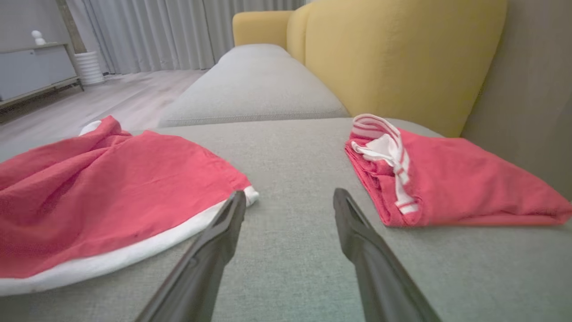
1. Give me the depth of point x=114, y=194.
The camera is 21.5 cm from point x=114, y=194.
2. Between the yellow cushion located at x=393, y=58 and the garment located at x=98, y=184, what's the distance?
Close to 60.3 cm.
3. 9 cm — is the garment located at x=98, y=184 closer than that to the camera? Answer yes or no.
No.
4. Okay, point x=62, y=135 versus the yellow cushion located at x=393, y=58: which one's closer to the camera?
Closer: the yellow cushion located at x=393, y=58
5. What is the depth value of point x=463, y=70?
It's roughly 52.3 cm from the lens.
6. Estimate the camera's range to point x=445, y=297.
About 15.8 cm from the camera.
